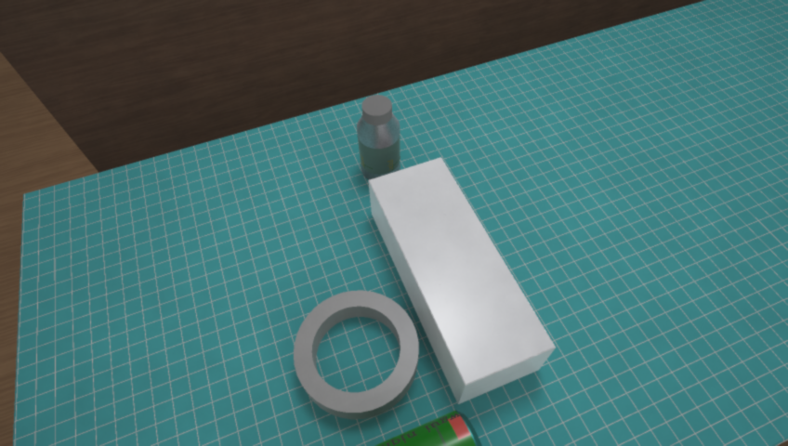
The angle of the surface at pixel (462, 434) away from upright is 78 degrees.
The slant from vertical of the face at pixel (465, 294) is 90 degrees.
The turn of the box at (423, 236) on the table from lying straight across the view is 68 degrees.
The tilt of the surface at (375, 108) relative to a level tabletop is 0 degrees.
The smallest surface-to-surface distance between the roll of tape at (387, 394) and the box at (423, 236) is 1.1 cm.
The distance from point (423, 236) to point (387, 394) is 13.8 cm.
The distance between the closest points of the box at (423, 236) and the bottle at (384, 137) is 3.5 cm.
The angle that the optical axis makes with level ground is 56 degrees.
